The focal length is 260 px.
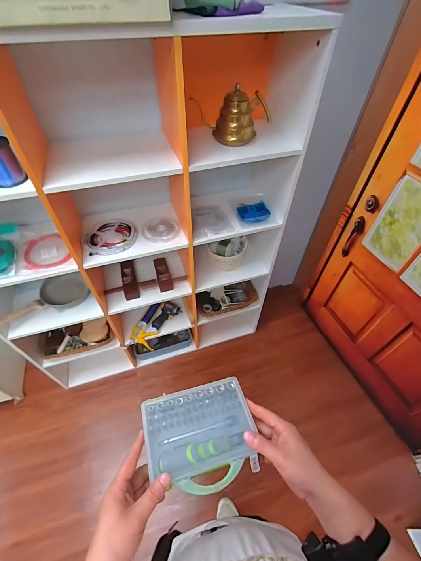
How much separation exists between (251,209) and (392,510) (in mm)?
1520

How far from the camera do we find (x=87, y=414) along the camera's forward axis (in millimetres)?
1555

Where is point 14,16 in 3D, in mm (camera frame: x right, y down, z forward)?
(-338, -454, 454)

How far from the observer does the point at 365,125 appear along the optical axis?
1139 millimetres

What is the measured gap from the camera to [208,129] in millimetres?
888

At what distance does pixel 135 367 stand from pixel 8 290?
0.795m

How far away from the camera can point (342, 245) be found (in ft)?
4.605

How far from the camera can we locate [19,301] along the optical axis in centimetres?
121.8

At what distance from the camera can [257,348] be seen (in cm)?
174.6

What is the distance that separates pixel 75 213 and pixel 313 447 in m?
1.631

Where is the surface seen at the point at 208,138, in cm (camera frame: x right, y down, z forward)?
(-0.6, -48.2, 89.7)

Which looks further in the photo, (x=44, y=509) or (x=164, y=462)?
(x=44, y=509)

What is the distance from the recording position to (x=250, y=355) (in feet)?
5.656

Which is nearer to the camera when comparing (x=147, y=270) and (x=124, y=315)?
(x=147, y=270)

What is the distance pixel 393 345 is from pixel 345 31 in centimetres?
142.9

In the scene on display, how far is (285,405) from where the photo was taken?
5.135ft

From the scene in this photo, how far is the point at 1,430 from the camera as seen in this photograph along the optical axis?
1462mm

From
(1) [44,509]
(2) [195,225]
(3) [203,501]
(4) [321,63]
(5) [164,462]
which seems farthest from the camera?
(1) [44,509]

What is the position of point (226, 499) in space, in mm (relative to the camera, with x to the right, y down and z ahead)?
(75, 1018, 1226)

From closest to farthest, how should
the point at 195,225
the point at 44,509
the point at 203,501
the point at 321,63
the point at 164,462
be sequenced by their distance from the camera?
the point at 164,462
the point at 321,63
the point at 195,225
the point at 203,501
the point at 44,509

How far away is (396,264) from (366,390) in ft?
2.879

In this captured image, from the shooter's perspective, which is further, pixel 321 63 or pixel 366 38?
pixel 366 38

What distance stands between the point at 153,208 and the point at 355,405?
1.561m
